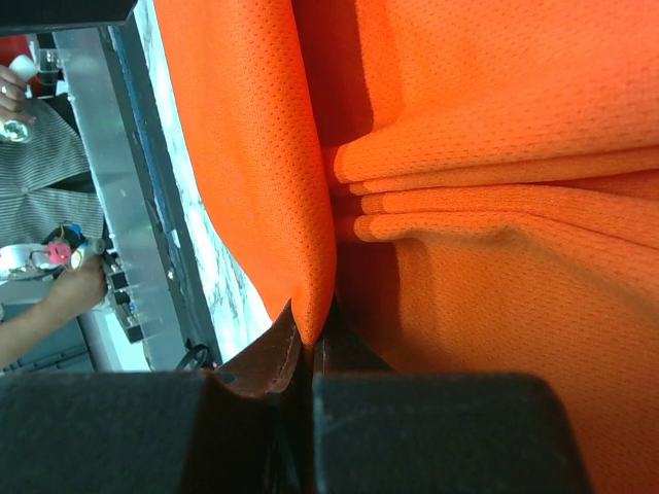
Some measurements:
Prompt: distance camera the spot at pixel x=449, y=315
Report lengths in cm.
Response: 9.3 cm

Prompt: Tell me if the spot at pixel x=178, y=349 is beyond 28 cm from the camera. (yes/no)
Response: Yes

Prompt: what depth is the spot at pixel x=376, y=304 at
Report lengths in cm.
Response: 11.3 cm

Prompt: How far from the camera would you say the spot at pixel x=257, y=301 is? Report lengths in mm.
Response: 221 mm

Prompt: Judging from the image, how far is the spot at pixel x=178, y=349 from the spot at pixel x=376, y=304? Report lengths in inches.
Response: 16.9 in

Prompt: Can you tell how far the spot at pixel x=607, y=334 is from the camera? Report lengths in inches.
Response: 2.6 in

